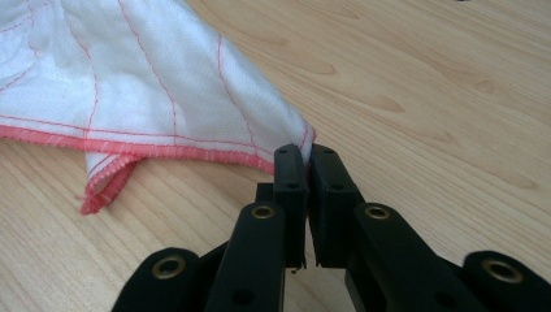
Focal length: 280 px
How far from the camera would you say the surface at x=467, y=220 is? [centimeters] I'd estimate 14.7 cm.
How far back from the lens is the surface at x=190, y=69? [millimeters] Approximately 131 mm.
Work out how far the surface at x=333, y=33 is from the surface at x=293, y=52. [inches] That's roughly 1.5 in.
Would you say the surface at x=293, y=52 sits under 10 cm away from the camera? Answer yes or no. no
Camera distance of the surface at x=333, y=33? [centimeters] Roughly 21.2 cm.
